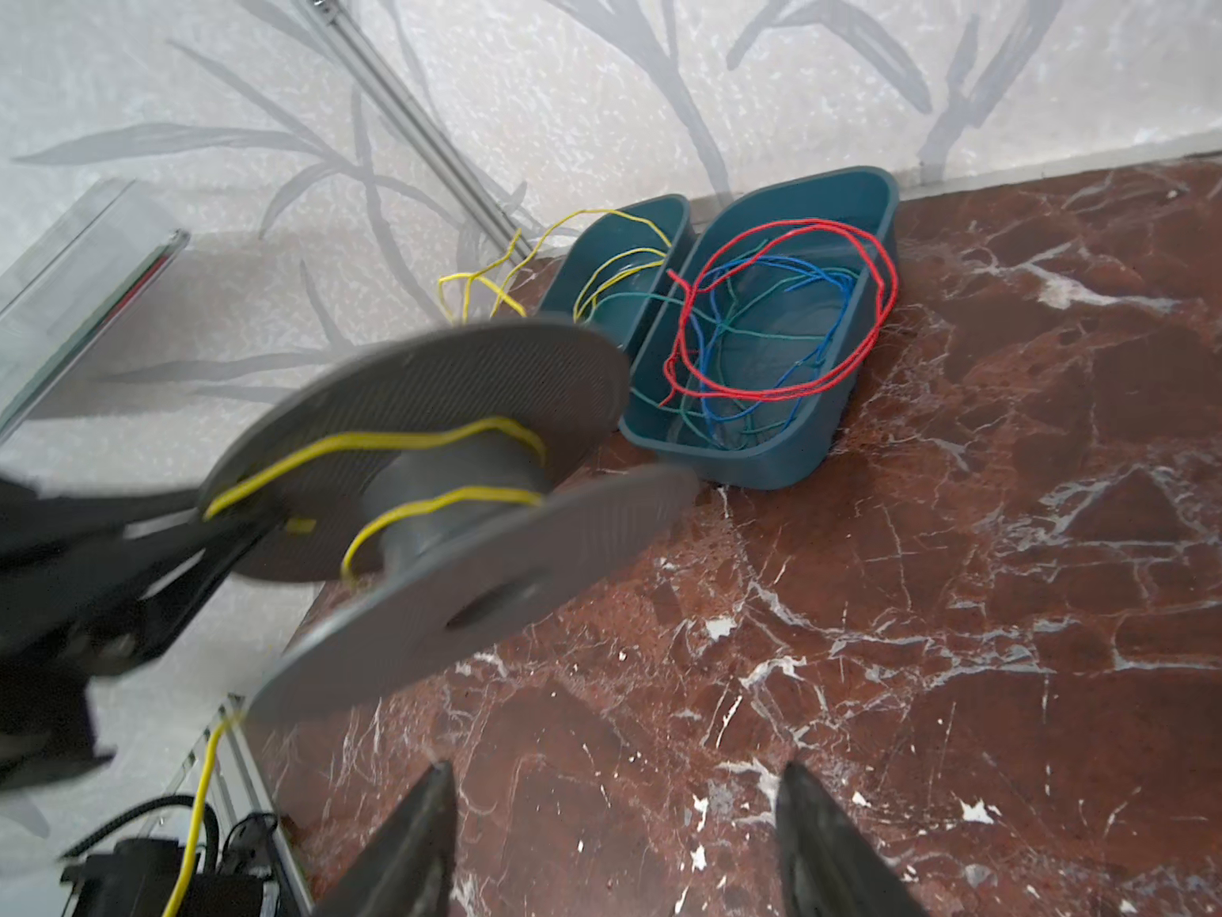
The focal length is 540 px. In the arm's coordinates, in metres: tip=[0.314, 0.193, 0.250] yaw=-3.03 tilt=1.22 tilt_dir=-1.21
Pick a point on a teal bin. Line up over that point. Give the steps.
Teal bin: at (853, 195)
Spot straight below the gripper: (891, 877)
Error right in the image ≈ 0.114 m (measured in the arm's xy plane; from this camera angle, the point appears left of the landing spot)
Error up in the image ≈ 0.396 m
Image right, in the arm's axes = (cos(yaw), sin(yaw)) = (cos(-3.03), sin(-3.03)) = (-0.994, -0.111)
Image up, in the arm's axes = (-sin(yaw), cos(yaw)) = (0.111, -0.994)
Move = error right × image right + error up × image up = 0.114 × (-0.994, -0.111) + 0.396 × (0.111, -0.994) = (-0.069, -0.406) m
Target = tip + move = (0.314, 0.193) + (-0.069, -0.406) = (0.245, -0.213) m
Length of the move = √((-0.069)² + (-0.406)²) = 0.412 m
Lined up before the move (within 0.02 m)? 0.412 ≥ 0.02, so no
